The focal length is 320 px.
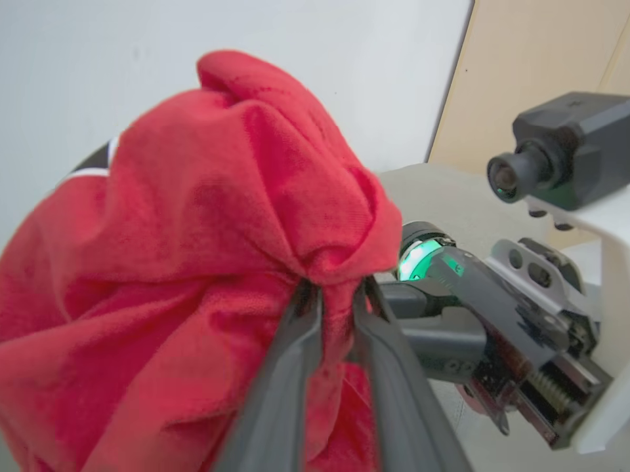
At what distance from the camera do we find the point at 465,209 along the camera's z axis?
0.915m

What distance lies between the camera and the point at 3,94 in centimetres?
42.0

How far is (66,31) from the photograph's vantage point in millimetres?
446

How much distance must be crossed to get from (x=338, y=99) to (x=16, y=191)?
0.770m

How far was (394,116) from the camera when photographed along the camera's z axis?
123.9 centimetres

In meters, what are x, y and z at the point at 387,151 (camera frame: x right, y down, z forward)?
(0.295, -0.346, 1.309)

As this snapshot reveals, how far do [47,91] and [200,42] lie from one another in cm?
26.1

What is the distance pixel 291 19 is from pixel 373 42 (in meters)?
0.361

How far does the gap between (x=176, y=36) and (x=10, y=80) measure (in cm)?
25.4

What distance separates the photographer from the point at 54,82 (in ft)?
1.496

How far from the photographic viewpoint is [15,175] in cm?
45.8

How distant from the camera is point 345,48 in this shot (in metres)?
0.888

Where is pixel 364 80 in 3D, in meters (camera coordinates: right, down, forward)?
(0.155, -0.485, 1.011)

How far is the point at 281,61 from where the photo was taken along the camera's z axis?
0.731 meters

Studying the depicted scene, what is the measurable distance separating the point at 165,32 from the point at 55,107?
212 mm

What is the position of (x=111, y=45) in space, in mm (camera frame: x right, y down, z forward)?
(-307, -288, 492)

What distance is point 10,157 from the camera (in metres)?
0.448
